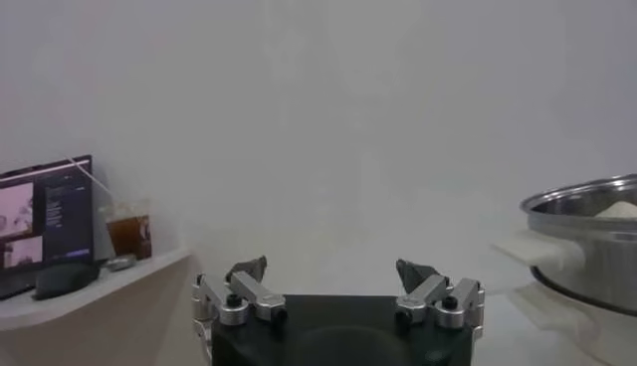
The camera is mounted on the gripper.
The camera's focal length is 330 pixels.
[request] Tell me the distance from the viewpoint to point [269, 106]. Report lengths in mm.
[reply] I'd estimate 695 millimeters.
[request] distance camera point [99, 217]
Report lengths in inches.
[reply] I'd say 29.0 inches.
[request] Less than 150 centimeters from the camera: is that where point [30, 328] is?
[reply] Yes
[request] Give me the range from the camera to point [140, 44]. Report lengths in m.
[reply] About 0.731 meters.
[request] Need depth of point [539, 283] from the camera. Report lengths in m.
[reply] Looks like 0.329 meters.
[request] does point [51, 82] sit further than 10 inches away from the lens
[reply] Yes
